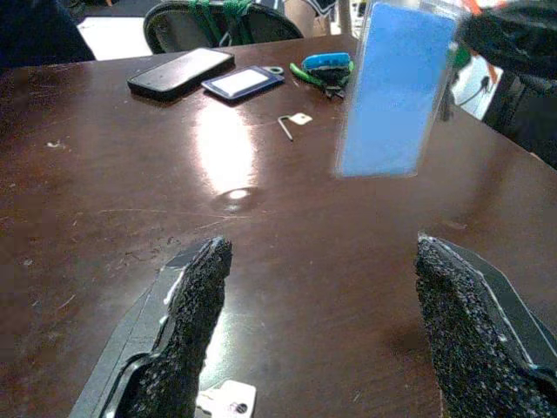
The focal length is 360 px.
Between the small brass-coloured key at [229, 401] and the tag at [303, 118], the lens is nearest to the small brass-coloured key.
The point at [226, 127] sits 43.4 centimetres from the camera.
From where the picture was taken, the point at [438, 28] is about 17.6 centimetres away.
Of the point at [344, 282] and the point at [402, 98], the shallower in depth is the point at [402, 98].
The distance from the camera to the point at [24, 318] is 23.7 centimetres.
